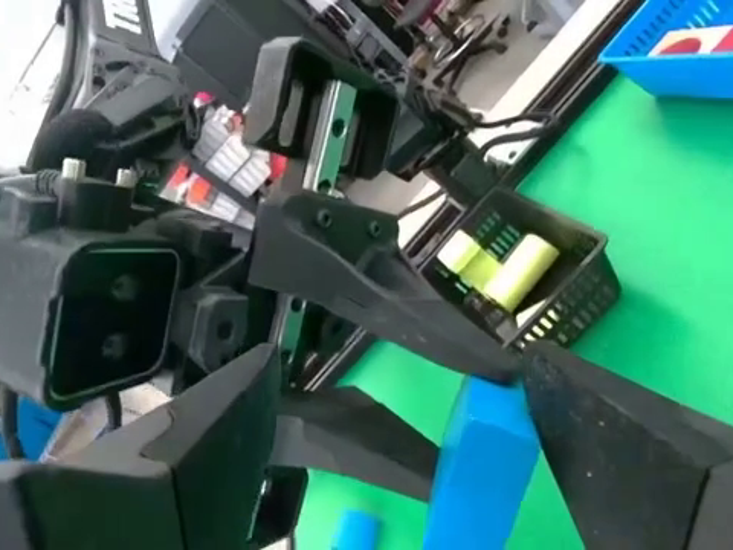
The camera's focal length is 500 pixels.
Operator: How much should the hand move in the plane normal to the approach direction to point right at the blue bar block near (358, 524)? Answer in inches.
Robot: left: 0.3 in, down: 9.9 in
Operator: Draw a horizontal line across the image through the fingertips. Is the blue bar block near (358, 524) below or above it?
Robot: below
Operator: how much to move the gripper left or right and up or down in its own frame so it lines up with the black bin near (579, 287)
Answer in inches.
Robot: right: 5.1 in, down: 2.2 in
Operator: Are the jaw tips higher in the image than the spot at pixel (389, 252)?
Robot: no
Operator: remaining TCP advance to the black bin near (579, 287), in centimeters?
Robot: 18.5 cm
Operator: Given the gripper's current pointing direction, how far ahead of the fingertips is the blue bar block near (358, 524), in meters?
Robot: 0.189 m
